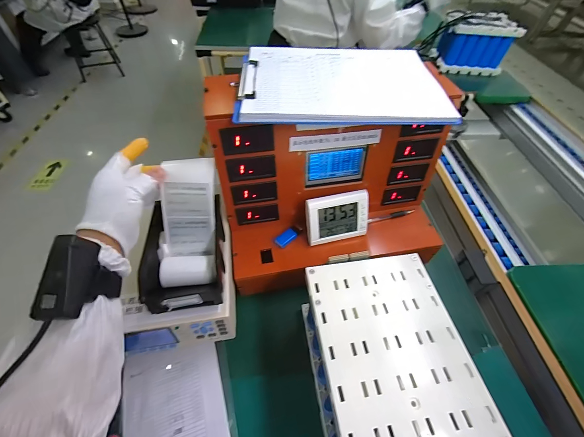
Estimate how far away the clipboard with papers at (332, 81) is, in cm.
43.2
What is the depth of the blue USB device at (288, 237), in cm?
51.5
